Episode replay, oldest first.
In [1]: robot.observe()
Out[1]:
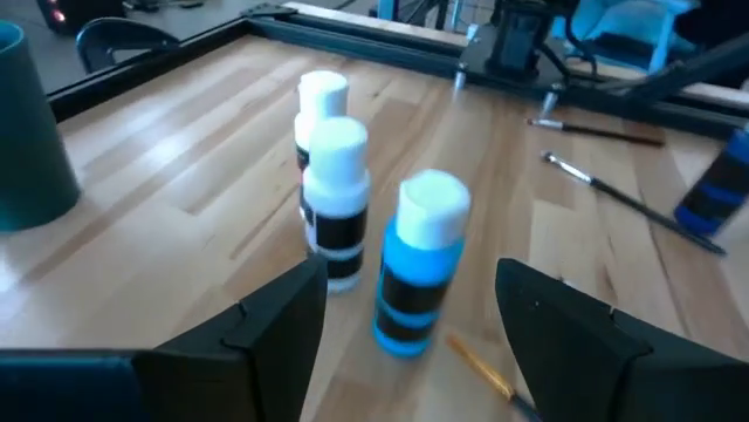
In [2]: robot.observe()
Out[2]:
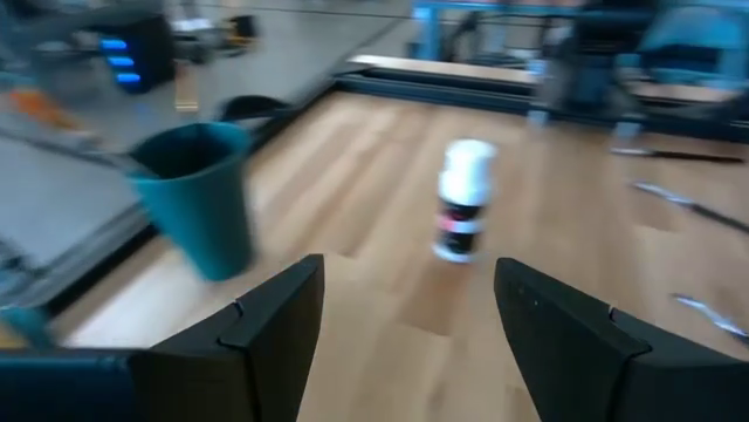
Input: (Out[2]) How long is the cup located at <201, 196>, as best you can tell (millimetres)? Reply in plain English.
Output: 106 mm, roughly.
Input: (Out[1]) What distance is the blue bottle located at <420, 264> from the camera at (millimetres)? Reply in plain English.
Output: 151 mm, roughly.
